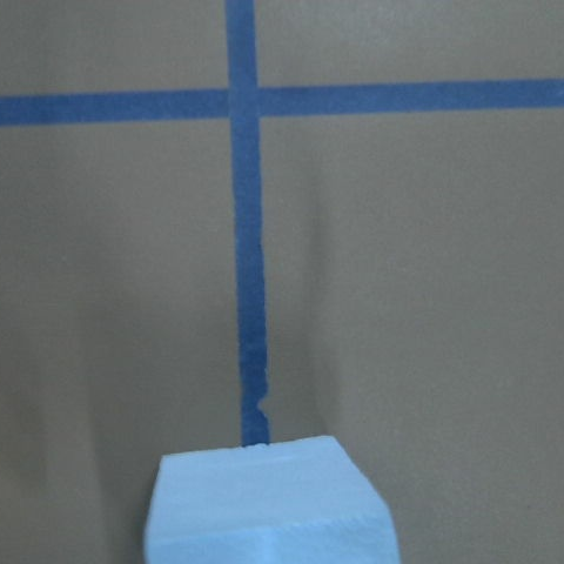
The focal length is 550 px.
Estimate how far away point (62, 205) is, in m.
0.19
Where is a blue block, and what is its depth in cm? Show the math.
Location: (293, 502)
Edges: (152, 499), (382, 499)
Apparent span = 382 - 152 = 230 px
Physical span ≈ 6.2 cm
Distance = focal length · physical span / apparent span = 550 · 6.2 / 230 = 14.8 cm
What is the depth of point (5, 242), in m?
0.19
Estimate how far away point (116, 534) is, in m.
0.19
